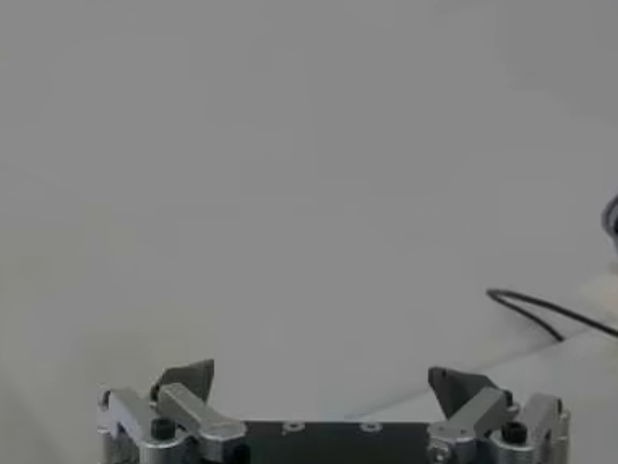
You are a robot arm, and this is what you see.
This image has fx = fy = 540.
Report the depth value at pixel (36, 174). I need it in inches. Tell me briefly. In this image, the depth of pixel (36, 174) is roughly 25.4 in.
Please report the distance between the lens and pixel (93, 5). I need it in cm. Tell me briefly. Relative to the camera, pixel (93, 5) sits at a depth of 61.3 cm.
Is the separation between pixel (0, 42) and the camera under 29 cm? No.
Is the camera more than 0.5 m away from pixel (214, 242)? Yes.
